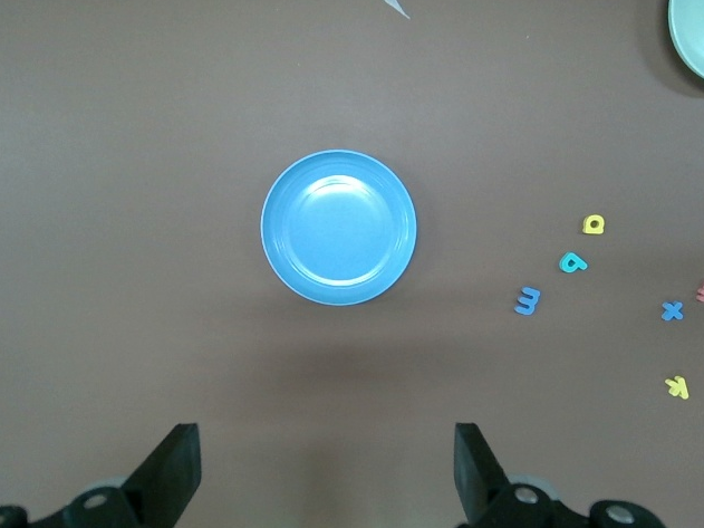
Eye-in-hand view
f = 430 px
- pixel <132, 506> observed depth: 4 inches
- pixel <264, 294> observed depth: 23 inches
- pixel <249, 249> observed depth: 23 inches
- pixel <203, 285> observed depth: 23 inches
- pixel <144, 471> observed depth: 5 inches
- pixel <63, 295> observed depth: 24 inches
